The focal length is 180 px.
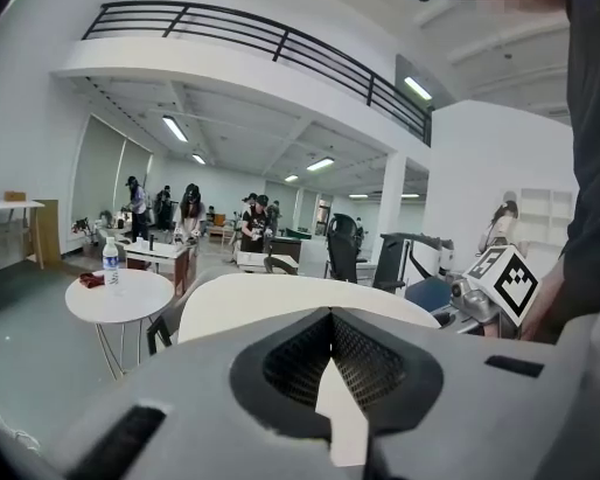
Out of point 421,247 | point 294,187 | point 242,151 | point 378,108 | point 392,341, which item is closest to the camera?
point 392,341

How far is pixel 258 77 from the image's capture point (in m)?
1.452

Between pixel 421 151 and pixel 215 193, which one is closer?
pixel 421 151

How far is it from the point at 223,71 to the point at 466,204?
364.1 cm

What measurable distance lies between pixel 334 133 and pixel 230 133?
2313mm

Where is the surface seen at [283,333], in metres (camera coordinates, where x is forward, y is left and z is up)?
(0.082, 0.009, -0.045)

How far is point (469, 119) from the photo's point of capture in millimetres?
1701

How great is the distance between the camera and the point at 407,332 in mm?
73

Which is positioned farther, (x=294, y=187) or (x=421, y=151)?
(x=294, y=187)

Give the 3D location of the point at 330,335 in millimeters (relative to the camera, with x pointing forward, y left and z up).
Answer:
(103, -18, -60)

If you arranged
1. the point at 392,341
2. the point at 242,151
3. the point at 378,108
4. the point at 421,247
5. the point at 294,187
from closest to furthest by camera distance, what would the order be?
1. the point at 392,341
2. the point at 421,247
3. the point at 378,108
4. the point at 242,151
5. the point at 294,187

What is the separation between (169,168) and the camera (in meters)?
4.771

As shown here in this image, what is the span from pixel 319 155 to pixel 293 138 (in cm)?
95.1

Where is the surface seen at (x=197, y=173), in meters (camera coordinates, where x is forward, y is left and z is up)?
(5.051, 3.289, 2.019)

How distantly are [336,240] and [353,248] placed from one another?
20.6cm

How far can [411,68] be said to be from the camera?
7.032ft

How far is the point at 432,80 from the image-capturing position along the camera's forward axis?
7.127ft

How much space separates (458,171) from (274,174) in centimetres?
450.6

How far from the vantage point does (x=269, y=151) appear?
410.5 cm

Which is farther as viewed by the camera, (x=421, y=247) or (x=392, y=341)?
(x=421, y=247)

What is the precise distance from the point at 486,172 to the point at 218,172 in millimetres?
6525

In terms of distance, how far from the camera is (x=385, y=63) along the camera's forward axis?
6.788 feet

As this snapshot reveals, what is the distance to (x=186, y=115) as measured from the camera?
224.2cm
